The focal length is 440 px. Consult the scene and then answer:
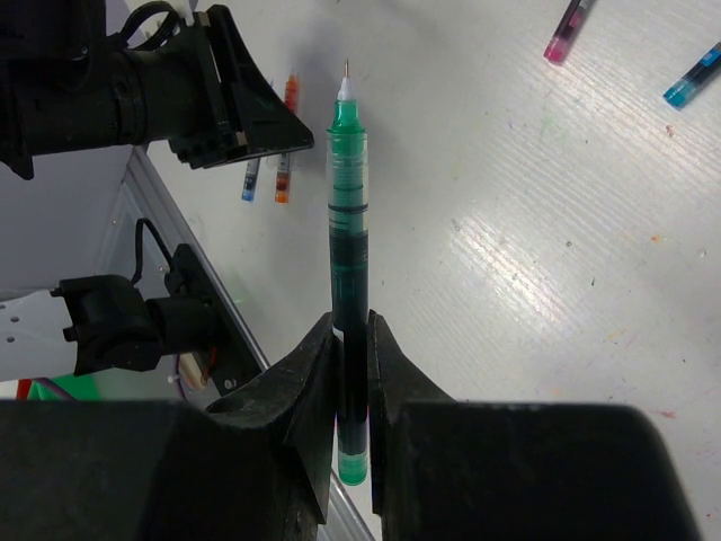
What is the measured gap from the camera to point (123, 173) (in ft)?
2.120

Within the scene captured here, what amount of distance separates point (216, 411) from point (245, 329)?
417mm

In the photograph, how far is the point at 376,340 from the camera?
11.7cm

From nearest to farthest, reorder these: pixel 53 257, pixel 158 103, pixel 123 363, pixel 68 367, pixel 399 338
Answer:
pixel 158 103 → pixel 399 338 → pixel 68 367 → pixel 123 363 → pixel 53 257

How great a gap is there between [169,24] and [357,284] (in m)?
0.278

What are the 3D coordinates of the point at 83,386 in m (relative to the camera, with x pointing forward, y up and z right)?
(0.737, -0.199, -0.480)

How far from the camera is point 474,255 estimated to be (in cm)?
29.9

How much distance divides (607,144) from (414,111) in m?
0.137

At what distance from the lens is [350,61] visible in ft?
1.194

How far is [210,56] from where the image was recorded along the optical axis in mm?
289

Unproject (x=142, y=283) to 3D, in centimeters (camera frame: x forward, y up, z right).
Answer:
(63.1, -2.2, -32.4)

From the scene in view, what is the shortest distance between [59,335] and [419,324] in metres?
0.302

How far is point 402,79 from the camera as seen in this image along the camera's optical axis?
0.332 meters

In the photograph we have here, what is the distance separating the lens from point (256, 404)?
0.252 ft

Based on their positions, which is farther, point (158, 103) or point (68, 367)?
point (68, 367)

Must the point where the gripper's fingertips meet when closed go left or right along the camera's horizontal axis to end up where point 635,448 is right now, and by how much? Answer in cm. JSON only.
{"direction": "right", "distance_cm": 2.5}

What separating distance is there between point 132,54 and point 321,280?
0.217 metres

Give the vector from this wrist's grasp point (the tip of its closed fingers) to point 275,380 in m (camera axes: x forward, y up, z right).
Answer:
(-0.059, -0.005, -0.014)

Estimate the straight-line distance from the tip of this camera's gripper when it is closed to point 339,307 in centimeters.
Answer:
3.5

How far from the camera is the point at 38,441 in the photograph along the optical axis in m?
0.033

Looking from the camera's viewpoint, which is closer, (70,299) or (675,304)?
(675,304)

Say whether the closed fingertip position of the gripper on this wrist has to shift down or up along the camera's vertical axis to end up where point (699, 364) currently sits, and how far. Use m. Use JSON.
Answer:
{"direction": "down", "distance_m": 0.031}

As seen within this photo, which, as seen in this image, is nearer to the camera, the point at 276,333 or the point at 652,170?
the point at 652,170

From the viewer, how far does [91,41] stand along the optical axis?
22.7 cm

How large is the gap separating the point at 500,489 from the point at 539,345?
0.263 meters

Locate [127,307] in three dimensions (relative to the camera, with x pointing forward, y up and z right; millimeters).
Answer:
(407, -36, -223)

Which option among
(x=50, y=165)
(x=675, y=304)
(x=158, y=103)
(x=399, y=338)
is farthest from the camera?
(x=50, y=165)
